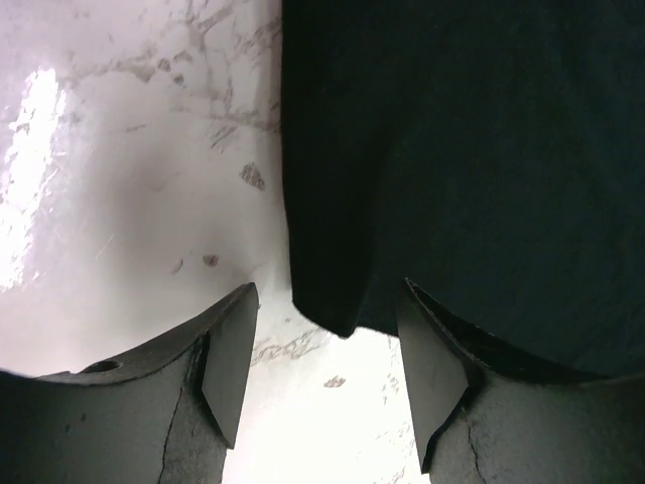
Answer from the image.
[request] Guess how far pixel (76, 37) is from the lens.
[reply] 107 millimeters.
[request] How far would I have to move to get from pixel (314, 37) to pixel (39, 242) in a straight line?
[reply] 108 millimeters.
[request] At what distance from the camera does pixel (39, 242) appear?
[reply] 118 millimeters.
[request] Please tell me the depth of pixel (52, 142) as seen from the camera.
[reply] 112 millimeters.
[request] Pixel (262, 158) or pixel (220, 407), farther from camera?
[reply] Pixel (262, 158).
[request] between pixel (314, 37) and pixel (470, 263) which is further from camera
[reply] Pixel (470, 263).
